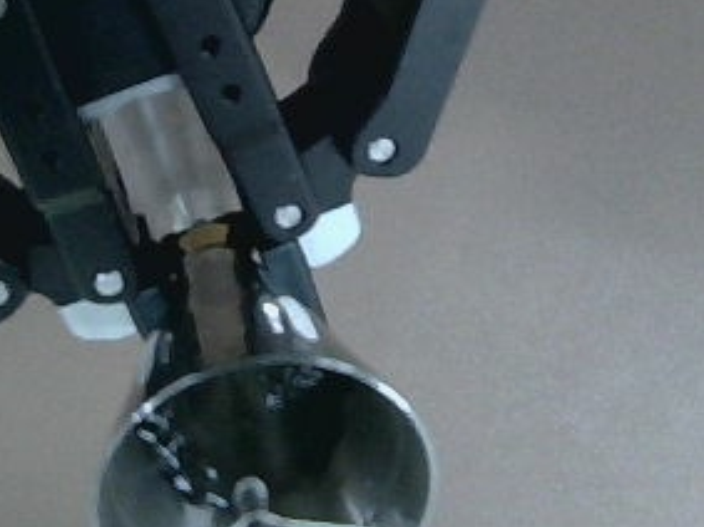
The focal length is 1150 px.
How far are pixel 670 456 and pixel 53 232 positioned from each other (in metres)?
0.298

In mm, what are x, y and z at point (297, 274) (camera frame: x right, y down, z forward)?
(-9, 2, 195)

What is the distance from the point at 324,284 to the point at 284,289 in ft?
0.618

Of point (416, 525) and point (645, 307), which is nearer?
point (416, 525)

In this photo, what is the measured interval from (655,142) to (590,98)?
0.027 meters

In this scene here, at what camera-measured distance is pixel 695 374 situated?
1.354 feet

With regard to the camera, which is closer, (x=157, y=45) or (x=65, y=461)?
(x=157, y=45)

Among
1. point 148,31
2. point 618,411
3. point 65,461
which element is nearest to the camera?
point 148,31

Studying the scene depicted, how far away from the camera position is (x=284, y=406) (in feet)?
0.561

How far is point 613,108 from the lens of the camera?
1.242 ft

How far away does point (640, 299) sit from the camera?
401 mm

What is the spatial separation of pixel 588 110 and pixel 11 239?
0.238 m

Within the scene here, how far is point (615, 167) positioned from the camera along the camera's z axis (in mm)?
385

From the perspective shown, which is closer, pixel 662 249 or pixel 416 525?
pixel 416 525

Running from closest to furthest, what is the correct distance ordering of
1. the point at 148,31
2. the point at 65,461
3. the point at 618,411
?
the point at 148,31, the point at 65,461, the point at 618,411

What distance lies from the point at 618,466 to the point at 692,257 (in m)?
0.077

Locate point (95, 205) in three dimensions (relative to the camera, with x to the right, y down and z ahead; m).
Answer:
(-0.039, -0.009, 0.175)

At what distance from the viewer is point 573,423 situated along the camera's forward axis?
40.9 cm

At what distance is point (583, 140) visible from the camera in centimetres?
38.0

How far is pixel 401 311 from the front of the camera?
0.385 m

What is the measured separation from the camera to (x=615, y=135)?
38.1cm

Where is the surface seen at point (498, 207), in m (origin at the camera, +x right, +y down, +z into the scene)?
(0.047, -0.019, 0.381)

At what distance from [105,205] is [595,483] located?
28.4cm
